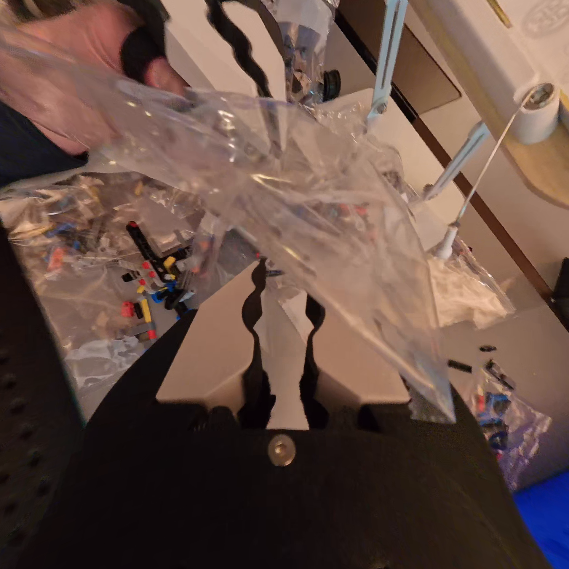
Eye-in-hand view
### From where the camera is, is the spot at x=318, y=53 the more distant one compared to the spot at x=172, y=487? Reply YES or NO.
YES.

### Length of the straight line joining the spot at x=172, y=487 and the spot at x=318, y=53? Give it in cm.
Looks like 41.5 cm.

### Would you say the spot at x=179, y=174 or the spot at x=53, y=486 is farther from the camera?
The spot at x=53, y=486 is the more distant one.

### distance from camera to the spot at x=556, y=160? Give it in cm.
Roughly 13.2 cm from the viewpoint.

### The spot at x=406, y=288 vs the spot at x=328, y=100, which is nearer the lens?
Closer: the spot at x=406, y=288

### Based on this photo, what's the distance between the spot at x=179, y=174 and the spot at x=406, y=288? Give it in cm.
~11.2 cm

